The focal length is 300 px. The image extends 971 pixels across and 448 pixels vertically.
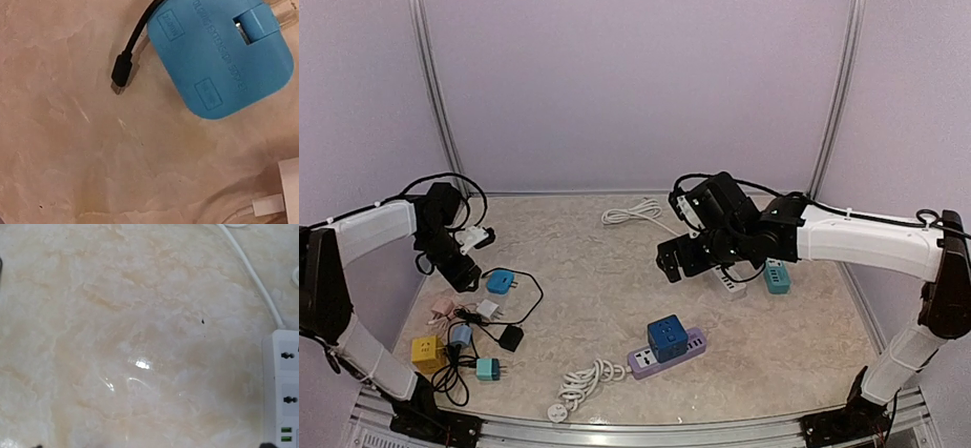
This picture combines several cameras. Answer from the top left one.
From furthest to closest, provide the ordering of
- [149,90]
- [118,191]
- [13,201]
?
[13,201]
[118,191]
[149,90]

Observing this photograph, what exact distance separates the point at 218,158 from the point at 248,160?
17 millimetres

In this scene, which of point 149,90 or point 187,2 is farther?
point 149,90

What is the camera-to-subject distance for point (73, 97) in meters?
0.185

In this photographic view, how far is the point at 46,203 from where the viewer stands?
21.2 cm

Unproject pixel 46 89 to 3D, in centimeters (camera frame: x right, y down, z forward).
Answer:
(-6.7, -1.5, 19.0)

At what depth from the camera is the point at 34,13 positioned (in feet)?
0.600

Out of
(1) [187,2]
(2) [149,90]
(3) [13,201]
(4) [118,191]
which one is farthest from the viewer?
(3) [13,201]

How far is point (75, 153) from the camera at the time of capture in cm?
19.3

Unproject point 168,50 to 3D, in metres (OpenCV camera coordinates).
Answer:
(0.009, -0.030, 0.143)

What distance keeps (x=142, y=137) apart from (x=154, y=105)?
0.021 m

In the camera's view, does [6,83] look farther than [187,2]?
Yes

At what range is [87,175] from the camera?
193 mm

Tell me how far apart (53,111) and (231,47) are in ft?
0.391

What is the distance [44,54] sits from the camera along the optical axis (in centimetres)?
18.6

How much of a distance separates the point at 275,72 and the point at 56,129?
0.138 meters

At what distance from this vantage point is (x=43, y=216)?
0.217 meters

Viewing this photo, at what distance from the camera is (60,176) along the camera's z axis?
0.660ft

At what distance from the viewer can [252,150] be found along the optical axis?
15.5 cm

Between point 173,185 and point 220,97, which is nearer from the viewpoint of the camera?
point 220,97

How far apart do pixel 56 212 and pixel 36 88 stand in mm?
92

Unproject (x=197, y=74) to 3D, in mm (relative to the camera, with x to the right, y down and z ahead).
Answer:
(23, -18, 141)
